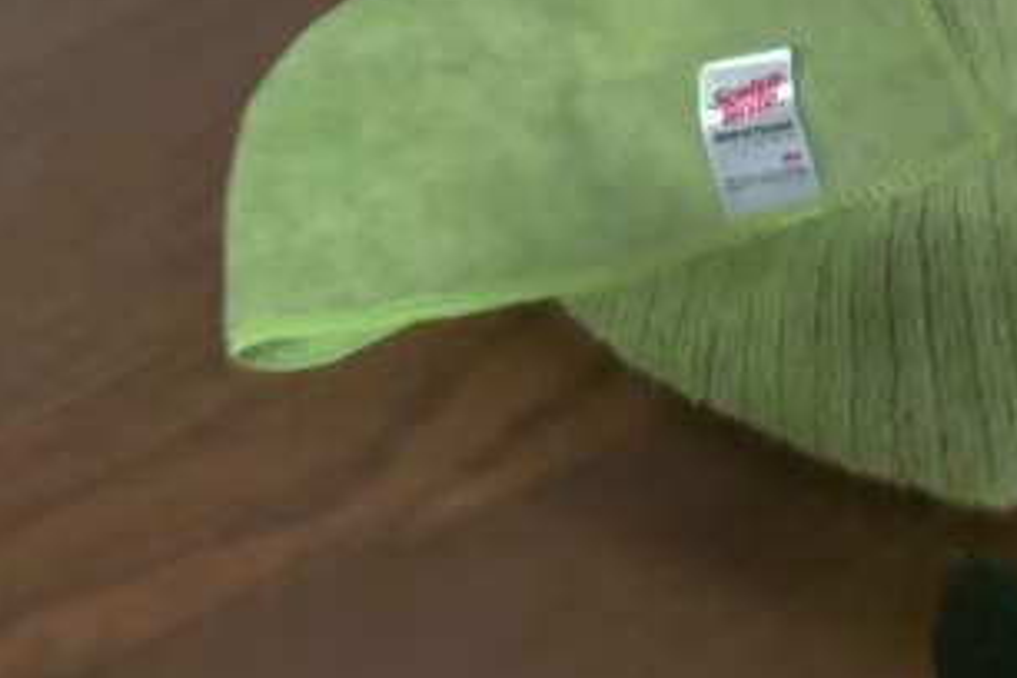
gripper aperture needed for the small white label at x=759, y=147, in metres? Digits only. 0.021
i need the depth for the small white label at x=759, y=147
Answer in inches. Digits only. 9.3
